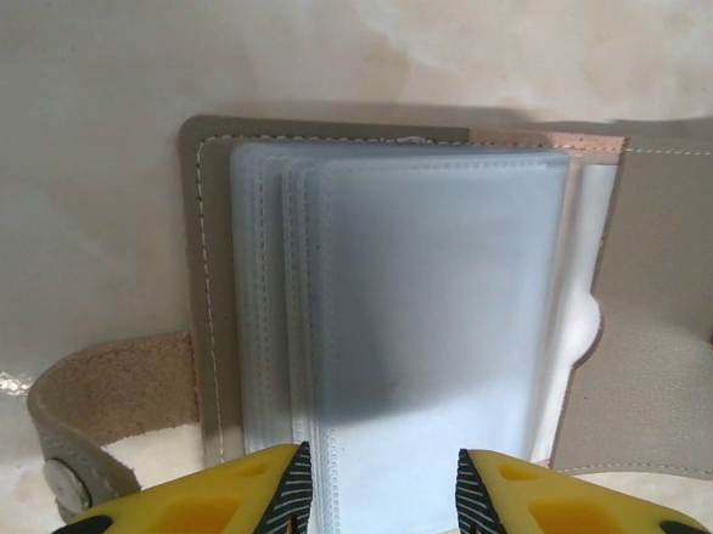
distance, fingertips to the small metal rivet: 2.3 inches.
